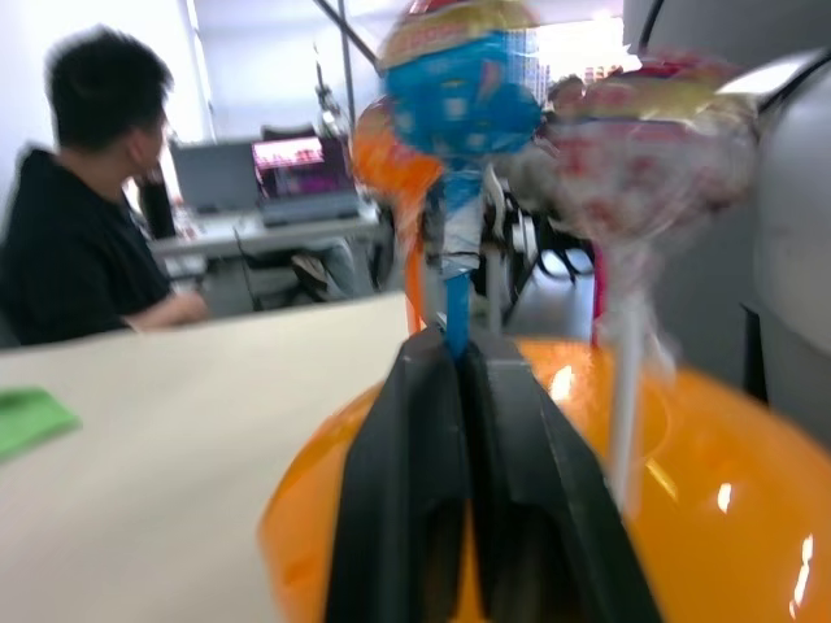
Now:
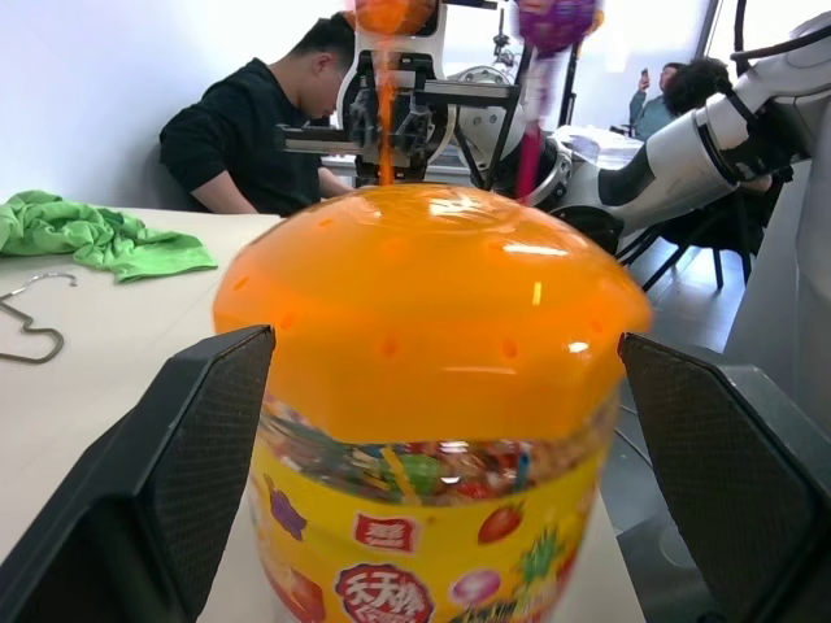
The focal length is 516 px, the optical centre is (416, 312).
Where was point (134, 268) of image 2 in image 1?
out of view
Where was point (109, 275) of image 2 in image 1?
out of view
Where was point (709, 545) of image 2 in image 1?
on the gripper
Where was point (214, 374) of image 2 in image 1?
on the gripper
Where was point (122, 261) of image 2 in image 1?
out of view
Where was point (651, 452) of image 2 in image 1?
on the gripper
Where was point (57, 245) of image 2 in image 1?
out of view
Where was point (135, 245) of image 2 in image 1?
out of view
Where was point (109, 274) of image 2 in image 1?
out of view
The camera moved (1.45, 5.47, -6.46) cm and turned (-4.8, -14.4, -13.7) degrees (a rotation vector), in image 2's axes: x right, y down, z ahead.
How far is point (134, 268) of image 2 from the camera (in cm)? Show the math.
In image 1: out of view, so can't triangulate
Depth by eye ≈ 64.5 cm
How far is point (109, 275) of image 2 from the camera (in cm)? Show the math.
In image 1: out of view, so can't triangulate
Depth by eye ≈ 64.3 cm
